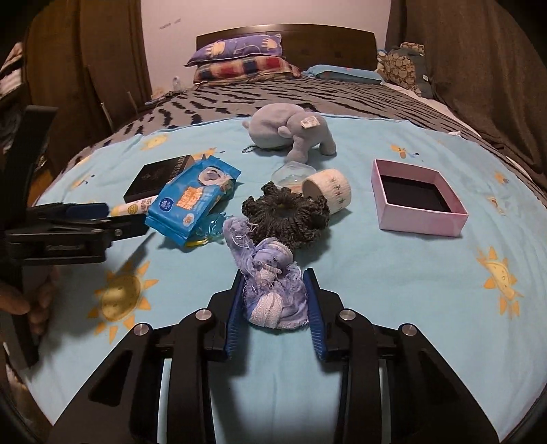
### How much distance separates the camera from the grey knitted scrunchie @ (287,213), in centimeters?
about 14 centimeters

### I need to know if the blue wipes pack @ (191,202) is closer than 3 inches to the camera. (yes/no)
no

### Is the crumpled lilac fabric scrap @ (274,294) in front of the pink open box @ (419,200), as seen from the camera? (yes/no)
yes

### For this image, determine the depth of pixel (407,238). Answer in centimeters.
about 13 centimeters

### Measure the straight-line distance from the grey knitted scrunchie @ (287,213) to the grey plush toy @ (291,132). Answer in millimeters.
about 119 millimeters

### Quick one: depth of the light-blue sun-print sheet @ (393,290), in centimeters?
about 11 centimeters

